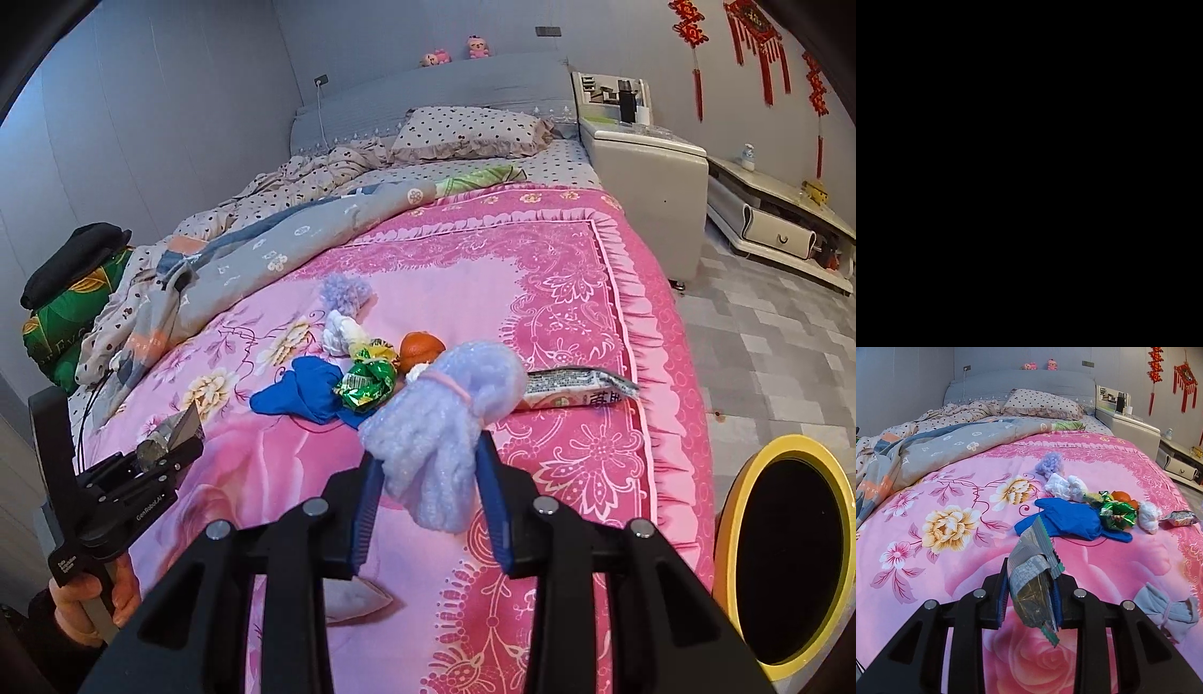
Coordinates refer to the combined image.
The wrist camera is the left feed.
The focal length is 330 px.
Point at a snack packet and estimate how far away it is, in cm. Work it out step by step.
Position in the image: (578, 387)
Opposite edges: (574, 366), (578, 407)
Span in the image = √((578 − 574)² + (407 − 366)²) = 41 px
True span ≈ 3.1 cm
Distance = focal length × true span / span in the image = 330 × 3.1 / 41 = 25.0 cm
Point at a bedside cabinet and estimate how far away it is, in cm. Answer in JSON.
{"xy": [642, 160], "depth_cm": 77.7}
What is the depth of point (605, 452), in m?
0.208
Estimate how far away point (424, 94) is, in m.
1.502
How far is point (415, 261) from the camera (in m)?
0.513
